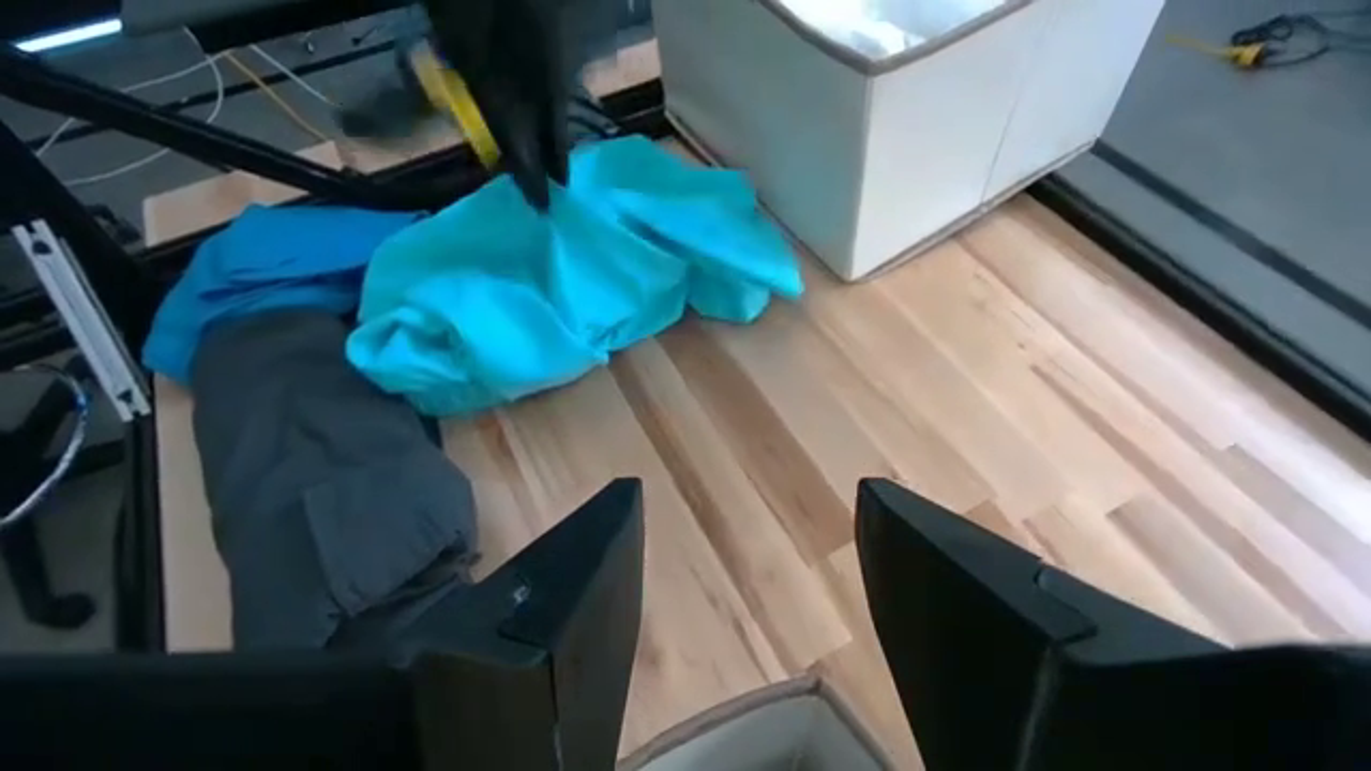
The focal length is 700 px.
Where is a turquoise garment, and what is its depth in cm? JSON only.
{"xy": [510, 290], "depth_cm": 48.9}
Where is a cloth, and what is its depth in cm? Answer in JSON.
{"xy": [288, 255], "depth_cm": 54.9}
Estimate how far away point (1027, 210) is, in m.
0.612
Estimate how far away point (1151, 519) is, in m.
0.432
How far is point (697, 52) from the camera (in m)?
0.563
